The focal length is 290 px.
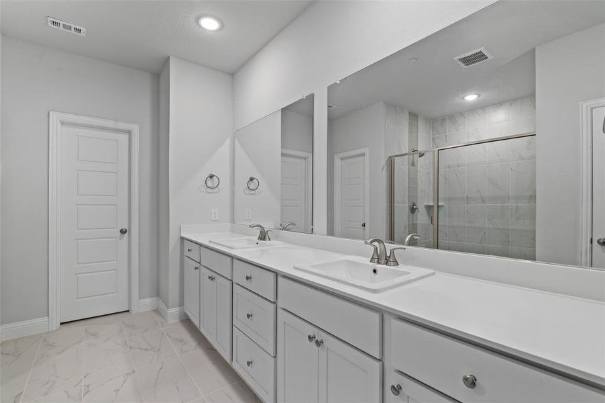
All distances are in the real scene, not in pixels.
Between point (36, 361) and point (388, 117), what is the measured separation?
3.07m

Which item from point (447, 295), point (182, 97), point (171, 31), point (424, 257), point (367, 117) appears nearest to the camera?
point (447, 295)

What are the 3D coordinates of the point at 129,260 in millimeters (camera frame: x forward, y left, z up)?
(3195, 1909, -654)

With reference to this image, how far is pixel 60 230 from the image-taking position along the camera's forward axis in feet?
9.30

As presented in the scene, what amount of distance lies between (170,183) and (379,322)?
2.56 meters

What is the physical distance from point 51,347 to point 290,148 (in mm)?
2587

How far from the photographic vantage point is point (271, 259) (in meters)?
1.68

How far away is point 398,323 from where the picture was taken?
0.91 metres

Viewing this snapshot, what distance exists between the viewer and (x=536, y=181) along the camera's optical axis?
1.10 meters

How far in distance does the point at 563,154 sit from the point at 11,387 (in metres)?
3.27

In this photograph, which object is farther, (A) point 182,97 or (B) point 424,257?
(A) point 182,97

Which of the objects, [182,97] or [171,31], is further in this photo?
[182,97]

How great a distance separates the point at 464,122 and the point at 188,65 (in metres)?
2.80

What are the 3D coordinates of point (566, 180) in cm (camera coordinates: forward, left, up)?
(104, -94, 8)

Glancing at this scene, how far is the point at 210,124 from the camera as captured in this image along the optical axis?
317 centimetres

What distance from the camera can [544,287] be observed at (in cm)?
107

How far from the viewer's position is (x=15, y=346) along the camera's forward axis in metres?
2.43

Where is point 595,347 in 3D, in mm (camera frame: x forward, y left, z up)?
(654, -660, -329)

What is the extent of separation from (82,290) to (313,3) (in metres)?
3.43

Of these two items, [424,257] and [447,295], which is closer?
[447,295]

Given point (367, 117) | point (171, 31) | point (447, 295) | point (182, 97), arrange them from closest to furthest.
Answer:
point (447, 295) < point (367, 117) < point (171, 31) < point (182, 97)

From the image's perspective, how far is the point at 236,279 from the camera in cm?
183

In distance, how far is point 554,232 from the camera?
3.49 ft
